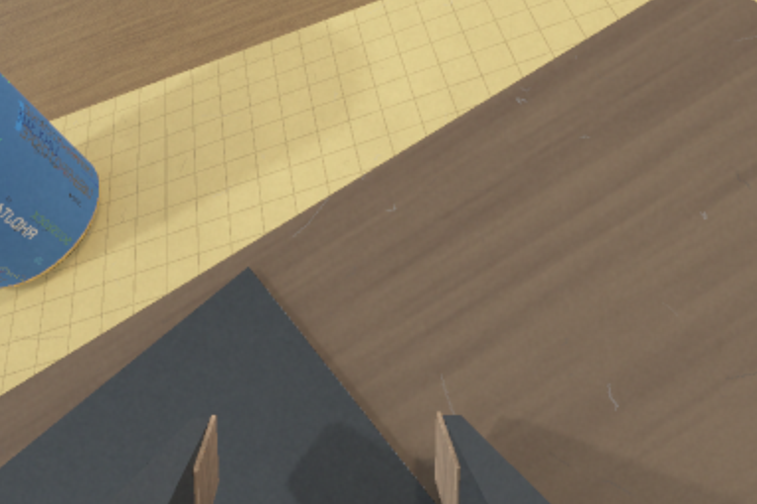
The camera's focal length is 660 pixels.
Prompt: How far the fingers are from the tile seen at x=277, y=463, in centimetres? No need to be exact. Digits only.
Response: 2

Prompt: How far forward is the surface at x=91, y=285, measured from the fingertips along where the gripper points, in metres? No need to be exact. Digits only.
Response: 0.07

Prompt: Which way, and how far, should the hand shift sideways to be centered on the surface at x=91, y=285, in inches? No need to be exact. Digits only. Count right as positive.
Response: -3

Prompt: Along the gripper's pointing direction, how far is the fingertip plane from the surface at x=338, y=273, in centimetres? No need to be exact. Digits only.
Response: 5

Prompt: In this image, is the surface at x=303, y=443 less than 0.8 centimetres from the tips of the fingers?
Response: nope

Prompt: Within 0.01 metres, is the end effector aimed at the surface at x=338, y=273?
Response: nope

